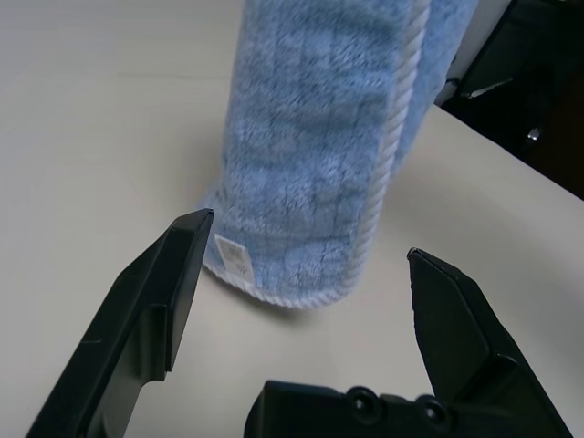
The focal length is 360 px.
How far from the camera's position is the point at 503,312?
0.944 ft

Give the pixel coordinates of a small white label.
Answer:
(234, 258)

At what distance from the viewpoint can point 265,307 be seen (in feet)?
0.78

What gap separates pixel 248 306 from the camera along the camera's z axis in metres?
0.23
